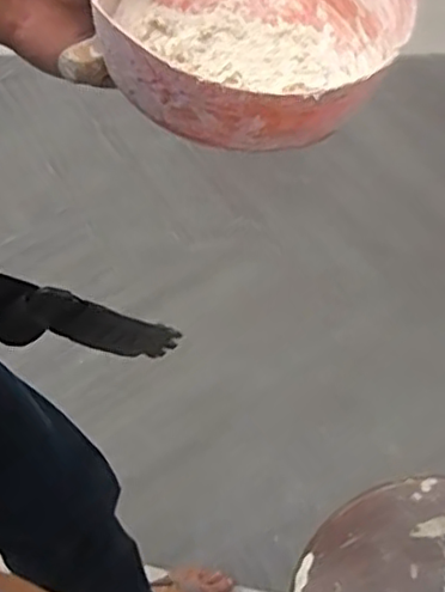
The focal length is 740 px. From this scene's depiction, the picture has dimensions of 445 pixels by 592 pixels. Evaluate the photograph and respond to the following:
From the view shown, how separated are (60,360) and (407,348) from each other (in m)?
0.655

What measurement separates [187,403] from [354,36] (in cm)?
93.2

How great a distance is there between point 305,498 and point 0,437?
0.641m

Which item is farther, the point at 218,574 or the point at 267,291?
the point at 267,291

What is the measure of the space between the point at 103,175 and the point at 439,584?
1.307m

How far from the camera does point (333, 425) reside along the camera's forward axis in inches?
50.55

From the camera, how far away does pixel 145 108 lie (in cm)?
46.6

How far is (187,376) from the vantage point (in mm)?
1405

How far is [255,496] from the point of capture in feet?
4.090

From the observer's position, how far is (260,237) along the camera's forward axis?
1.557m

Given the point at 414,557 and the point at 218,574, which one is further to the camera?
the point at 218,574

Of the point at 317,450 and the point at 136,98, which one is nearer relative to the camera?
the point at 136,98

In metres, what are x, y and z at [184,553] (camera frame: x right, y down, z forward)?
(-0.060, 0.419, 1.197)

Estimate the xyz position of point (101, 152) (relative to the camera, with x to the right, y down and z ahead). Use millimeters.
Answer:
(-291, -345, 1790)

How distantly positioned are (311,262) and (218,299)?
0.203 metres

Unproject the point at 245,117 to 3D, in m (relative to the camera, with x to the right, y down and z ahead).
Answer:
(0.014, -0.105, 0.435)

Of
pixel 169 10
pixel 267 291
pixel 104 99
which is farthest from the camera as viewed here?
pixel 104 99

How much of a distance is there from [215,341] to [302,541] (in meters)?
0.431

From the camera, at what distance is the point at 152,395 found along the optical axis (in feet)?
4.559

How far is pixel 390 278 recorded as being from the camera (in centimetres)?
141.8

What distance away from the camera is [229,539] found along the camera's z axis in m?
1.207

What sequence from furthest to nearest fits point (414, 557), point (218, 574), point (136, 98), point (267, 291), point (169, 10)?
point (267, 291) → point (218, 574) → point (414, 557) → point (169, 10) → point (136, 98)

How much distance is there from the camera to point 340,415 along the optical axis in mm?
1289
